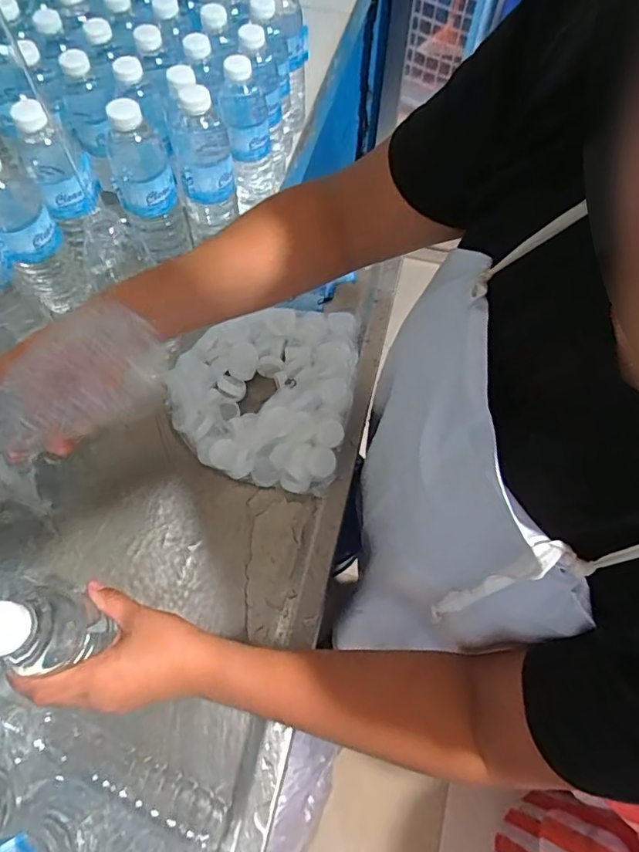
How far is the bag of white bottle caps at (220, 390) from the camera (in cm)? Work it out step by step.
Edge pixels: (167, 398), (353, 398)
True size: about 20.8 cm
Size in the image = 353 - 167 = 186 px
Focal length: about 520 px
Distance = focal length * true size / size in the image = 520 * 20.8 / 186 = 58.2 cm
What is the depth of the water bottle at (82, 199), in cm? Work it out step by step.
Edge pixels: (20, 98), (124, 278)
True size: about 23.0 cm
Size in the image = sqrt((124 - 20)^2 + (278 - 98)^2) = 208 px
Distance = focal length * true size / size in the image = 520 * 23.0 / 208 = 57.5 cm
